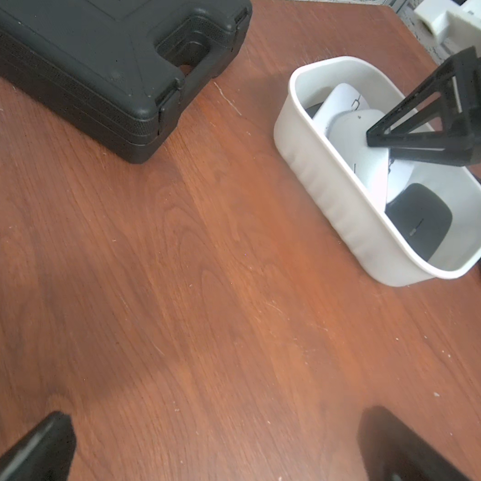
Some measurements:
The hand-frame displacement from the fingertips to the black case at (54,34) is 12.9cm left, 11.6cm up and 22.1cm forward.
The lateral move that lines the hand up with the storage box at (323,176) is 10.4cm right.
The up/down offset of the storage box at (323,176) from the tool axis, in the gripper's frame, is 0.5cm up.
